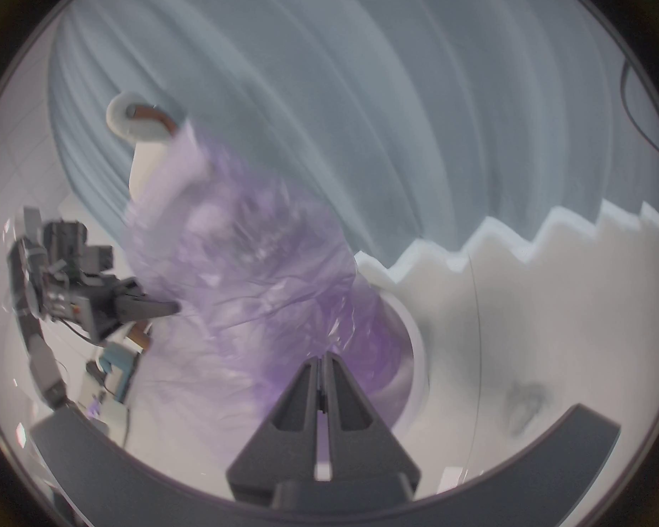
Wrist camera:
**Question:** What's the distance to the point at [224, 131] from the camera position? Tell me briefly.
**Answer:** The point at [224, 131] has a depth from the camera of 12.4in.

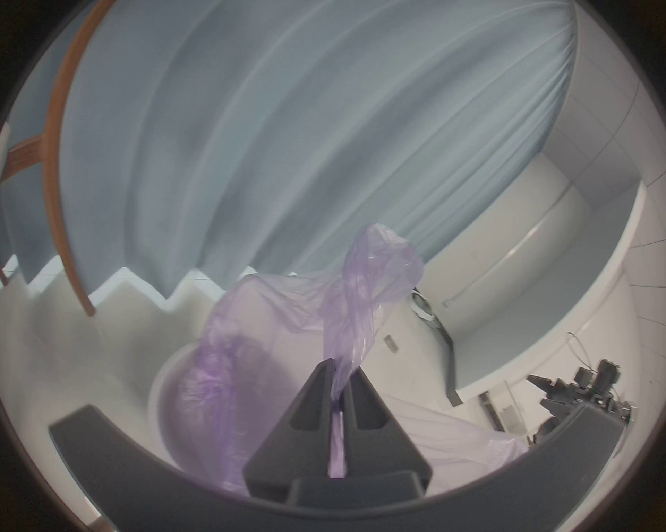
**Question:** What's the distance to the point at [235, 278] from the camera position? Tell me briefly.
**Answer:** The point at [235, 278] has a depth from the camera of 17.9in.

